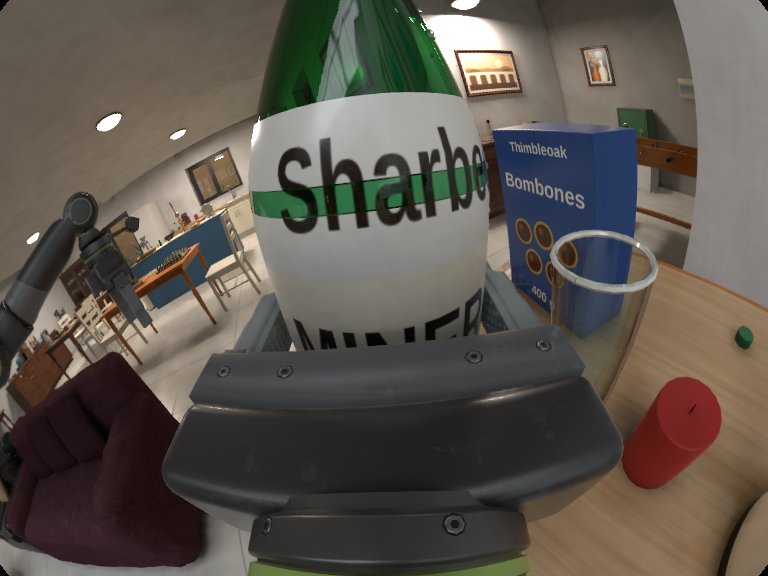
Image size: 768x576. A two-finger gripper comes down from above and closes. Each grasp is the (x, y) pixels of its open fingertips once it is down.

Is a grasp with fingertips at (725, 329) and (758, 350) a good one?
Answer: Yes

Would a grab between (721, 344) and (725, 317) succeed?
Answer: No

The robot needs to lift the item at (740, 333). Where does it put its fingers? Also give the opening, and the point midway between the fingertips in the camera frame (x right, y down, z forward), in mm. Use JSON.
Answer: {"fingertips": [[730, 330], [754, 350]], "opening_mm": 53, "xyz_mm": [492, 72, 154]}

